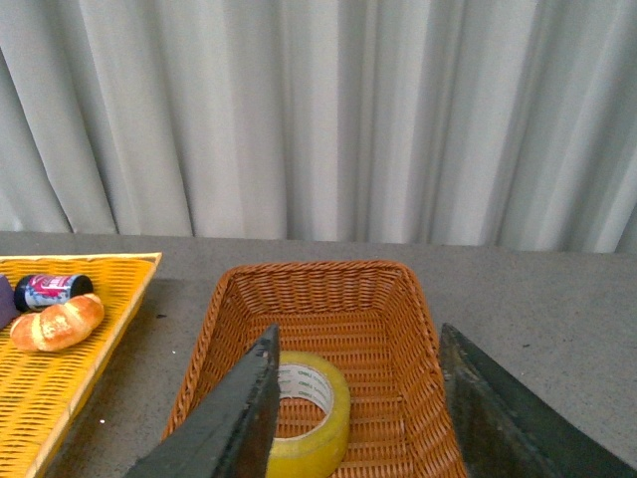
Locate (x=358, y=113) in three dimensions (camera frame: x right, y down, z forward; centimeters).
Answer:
(6.1, -20.2, 61.2)

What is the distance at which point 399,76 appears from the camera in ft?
1.880

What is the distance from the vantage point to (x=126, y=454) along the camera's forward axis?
1.185ft

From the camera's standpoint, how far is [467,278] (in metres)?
0.594

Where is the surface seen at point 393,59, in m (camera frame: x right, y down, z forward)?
(0.107, -0.266, 0.568)

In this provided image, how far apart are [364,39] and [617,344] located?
1.683 ft

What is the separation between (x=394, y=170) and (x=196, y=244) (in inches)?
14.10

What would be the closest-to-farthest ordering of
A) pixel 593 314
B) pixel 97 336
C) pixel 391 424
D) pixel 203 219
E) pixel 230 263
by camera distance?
1. pixel 391 424
2. pixel 97 336
3. pixel 593 314
4. pixel 230 263
5. pixel 203 219

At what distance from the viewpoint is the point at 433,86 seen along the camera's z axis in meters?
0.575

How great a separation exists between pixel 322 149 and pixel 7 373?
0.492 metres

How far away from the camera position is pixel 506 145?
0.599m

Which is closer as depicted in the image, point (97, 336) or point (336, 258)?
point (97, 336)

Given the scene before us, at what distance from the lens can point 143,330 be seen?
50.1 centimetres

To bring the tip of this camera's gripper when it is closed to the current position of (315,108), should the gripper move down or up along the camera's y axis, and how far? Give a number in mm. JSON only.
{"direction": "up", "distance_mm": 226}

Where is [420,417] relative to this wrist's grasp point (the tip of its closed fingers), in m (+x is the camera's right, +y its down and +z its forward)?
(0.084, 0.135, 0.258)

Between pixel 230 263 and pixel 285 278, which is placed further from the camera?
pixel 230 263

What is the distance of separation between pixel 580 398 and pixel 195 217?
0.606 m

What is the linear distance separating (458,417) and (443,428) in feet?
0.907

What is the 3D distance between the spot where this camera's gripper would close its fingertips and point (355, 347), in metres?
0.369

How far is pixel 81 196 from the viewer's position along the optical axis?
66.8 cm

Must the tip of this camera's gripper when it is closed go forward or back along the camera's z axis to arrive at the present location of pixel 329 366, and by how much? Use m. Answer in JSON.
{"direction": "forward", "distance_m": 0.268}

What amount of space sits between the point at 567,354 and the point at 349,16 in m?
0.506

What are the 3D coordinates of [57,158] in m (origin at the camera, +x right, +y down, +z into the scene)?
(-0.417, -0.136, 0.626)

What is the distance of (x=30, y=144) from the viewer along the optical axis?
0.635 metres

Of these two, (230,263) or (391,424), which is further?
(230,263)

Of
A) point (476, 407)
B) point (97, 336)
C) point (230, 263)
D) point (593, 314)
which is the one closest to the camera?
point (476, 407)

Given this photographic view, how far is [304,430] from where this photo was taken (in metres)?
0.370
